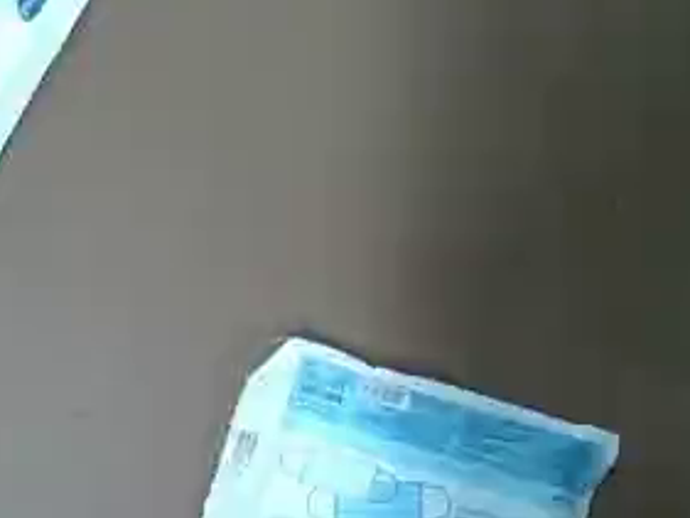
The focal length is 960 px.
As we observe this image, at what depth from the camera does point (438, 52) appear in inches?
24.63

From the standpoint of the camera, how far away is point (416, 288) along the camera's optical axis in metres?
0.625

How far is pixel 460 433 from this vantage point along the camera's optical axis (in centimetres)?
61.4

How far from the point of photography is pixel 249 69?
2.018 feet

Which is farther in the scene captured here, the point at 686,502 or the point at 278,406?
the point at 686,502

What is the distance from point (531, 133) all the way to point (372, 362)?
6.80 inches

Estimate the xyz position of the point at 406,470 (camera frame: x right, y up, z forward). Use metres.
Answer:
(0.039, -0.135, 0.609)

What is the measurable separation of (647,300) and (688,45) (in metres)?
0.157

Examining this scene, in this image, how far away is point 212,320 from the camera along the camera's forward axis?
0.612 m

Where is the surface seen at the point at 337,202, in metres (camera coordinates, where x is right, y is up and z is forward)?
(-0.006, 0.034, 0.620)

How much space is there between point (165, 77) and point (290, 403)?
0.722ft

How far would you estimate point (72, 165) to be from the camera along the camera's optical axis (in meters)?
0.604

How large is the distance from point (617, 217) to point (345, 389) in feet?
0.664

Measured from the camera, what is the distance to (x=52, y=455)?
1.971ft

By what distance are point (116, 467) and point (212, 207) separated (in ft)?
0.594

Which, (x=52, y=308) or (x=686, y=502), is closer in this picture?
(x=52, y=308)

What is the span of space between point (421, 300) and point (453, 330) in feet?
0.092

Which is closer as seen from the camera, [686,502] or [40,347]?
[40,347]

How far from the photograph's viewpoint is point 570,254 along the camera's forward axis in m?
0.634

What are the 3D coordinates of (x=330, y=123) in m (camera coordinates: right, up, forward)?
(-0.011, 0.083, 0.620)

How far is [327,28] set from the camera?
620 mm
